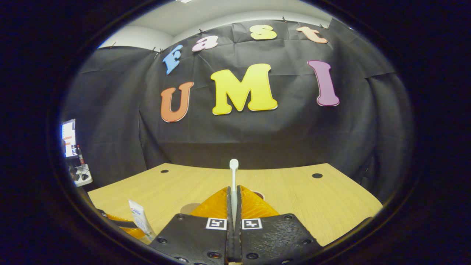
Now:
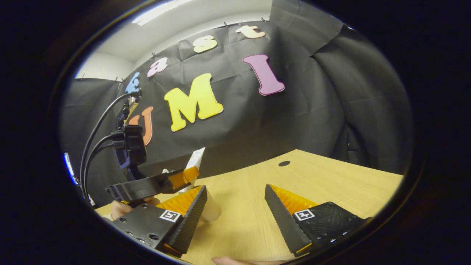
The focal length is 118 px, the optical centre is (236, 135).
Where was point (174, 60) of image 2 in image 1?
[226, 41]
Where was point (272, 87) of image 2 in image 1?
[329, 99]
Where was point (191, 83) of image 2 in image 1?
[246, 69]
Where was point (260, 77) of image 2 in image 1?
[321, 86]
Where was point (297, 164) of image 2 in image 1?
[328, 179]
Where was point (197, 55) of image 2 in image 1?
[253, 42]
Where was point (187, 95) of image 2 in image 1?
[240, 80]
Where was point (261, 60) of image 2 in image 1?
[324, 69]
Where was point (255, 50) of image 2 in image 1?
[318, 55]
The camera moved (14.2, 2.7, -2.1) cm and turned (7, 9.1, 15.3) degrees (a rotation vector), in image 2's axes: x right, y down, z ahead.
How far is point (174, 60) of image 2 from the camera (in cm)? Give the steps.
Same point in image 1: (226, 41)
Lens distortion: too large to triangulate
Depth ≈ 68.4 cm
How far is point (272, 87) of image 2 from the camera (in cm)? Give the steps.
Same point in image 1: (329, 99)
Lens distortion: too large to triangulate
Depth ≈ 55.6 cm
